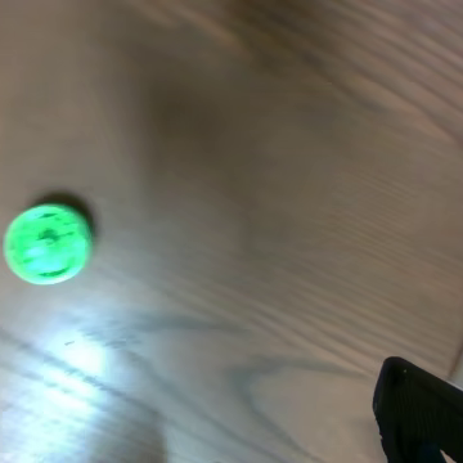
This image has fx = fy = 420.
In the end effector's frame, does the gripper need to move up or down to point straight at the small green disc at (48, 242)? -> Down.
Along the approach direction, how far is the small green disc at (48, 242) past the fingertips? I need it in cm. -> 16.9 centimeters.
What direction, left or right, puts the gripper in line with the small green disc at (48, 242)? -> Left.
